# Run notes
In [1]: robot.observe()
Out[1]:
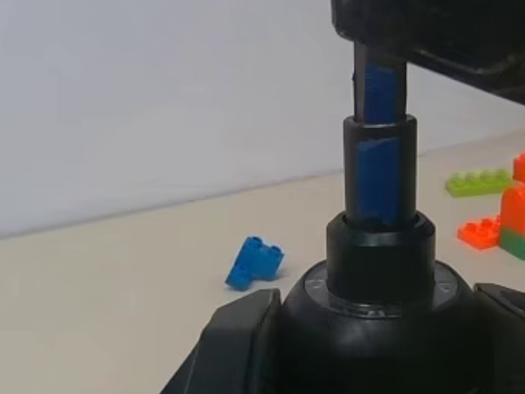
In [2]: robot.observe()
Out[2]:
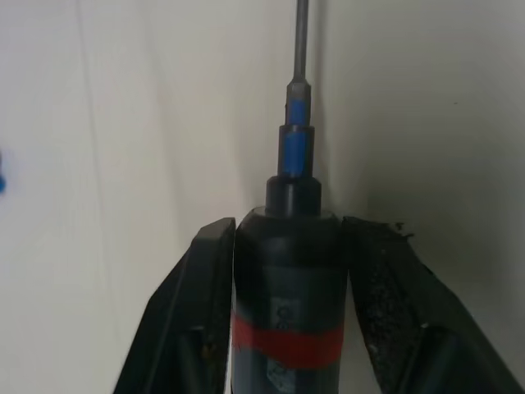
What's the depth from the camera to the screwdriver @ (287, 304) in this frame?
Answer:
0.082 metres or so.
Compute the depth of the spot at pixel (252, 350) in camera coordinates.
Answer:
It's roughly 0.088 metres from the lens.
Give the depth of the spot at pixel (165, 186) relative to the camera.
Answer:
0.157 metres from the camera.
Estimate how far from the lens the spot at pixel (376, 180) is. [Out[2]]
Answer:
It's about 0.094 metres away.
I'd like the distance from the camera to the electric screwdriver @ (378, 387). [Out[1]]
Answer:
0.079 metres from the camera.
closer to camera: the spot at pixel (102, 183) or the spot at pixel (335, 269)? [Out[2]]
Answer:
It looks like the spot at pixel (335, 269) is nearer.
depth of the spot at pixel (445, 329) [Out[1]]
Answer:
Looks like 0.081 metres.
